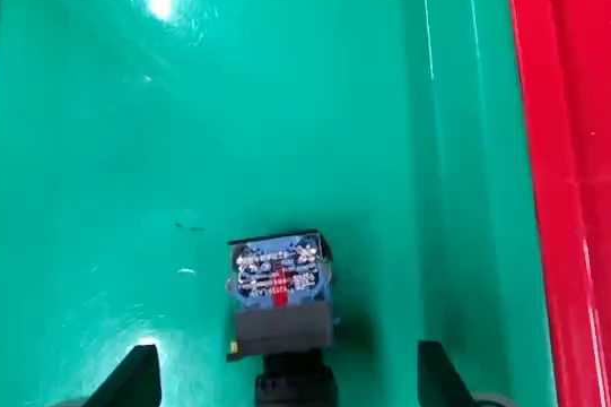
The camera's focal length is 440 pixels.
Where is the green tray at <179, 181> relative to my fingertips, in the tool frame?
2.0 inches to the left / 2.2 inches up / 1.7 inches forward.
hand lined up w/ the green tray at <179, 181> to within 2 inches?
No.
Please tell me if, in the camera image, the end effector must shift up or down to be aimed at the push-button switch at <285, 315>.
Up.
